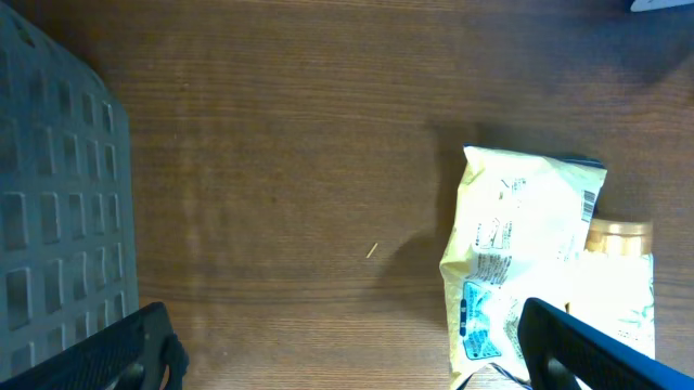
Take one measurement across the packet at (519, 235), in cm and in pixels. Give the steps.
Physical span ≈ 16.9 cm
Edge pixels: (492, 362), (536, 156)
Apparent span = sqrt((536 - 492)^2 + (362 - 156)^2) = 211 px
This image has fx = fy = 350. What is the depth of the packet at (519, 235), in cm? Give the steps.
Distance = focal length * physical span / apparent span = 350 * 16.9 / 211 = 28.0 cm
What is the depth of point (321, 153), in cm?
31.8
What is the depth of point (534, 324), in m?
0.088
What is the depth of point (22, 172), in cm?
18.3
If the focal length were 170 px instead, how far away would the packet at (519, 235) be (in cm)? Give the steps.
Distance = focal length * physical span / apparent span = 170 * 16.9 / 211 = 13.6 cm
